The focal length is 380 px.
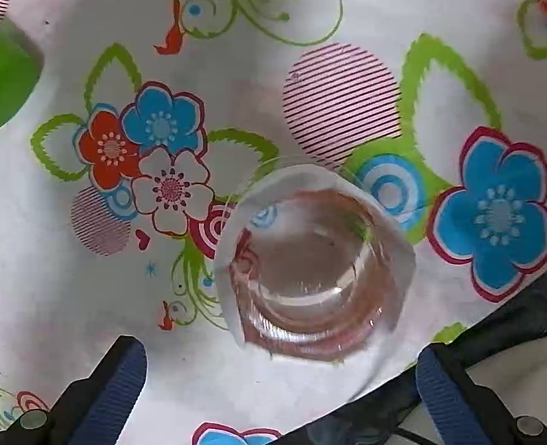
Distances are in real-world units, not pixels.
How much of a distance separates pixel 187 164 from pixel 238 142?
0.090 ft

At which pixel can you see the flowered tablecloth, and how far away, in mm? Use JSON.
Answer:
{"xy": [337, 10], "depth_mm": 165}

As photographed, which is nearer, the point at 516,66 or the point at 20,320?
the point at 516,66

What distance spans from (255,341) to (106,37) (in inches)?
6.48

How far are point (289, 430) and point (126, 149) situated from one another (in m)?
0.19

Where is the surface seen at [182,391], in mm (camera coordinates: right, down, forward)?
(-55, 99, 207)

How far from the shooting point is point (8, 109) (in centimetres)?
16.3

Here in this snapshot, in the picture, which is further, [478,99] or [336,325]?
[478,99]

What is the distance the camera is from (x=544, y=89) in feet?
0.55

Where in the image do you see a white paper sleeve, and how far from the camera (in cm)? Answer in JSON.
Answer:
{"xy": [315, 268], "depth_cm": 11.6}

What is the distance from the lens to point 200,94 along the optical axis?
0.574ft

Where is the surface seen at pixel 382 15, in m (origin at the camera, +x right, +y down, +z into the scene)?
(0.053, -0.103, 0.165)

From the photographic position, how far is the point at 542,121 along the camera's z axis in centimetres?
17.3

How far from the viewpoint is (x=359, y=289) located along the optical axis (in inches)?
4.72

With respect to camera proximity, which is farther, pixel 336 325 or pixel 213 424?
pixel 213 424

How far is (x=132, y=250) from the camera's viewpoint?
0.626ft

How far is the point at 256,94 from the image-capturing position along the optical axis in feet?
0.57

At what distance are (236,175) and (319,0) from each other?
0.317ft

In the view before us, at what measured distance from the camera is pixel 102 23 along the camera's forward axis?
16.7cm
